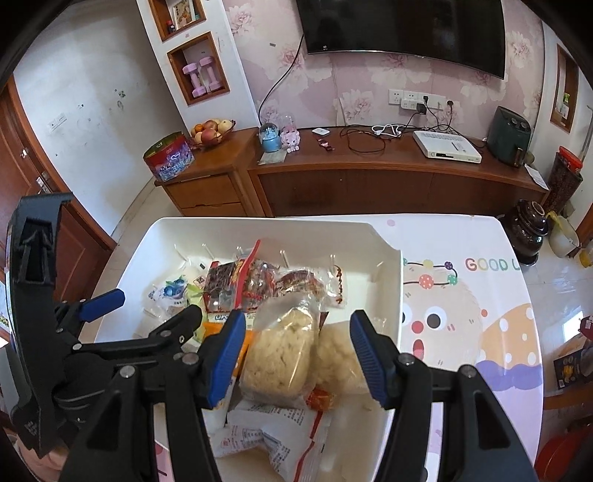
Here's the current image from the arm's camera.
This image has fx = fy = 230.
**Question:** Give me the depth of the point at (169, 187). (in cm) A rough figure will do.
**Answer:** ~100 cm.

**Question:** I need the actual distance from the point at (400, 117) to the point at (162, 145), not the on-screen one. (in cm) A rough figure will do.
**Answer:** ~131 cm.

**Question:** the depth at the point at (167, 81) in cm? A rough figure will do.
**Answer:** ~83 cm.

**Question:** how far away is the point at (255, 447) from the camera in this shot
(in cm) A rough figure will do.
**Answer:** ~12 cm.

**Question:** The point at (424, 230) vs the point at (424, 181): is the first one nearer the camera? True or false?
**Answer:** True.

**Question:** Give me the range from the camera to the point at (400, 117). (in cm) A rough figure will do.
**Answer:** ~100 cm.

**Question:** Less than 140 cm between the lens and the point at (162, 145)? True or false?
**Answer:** True.

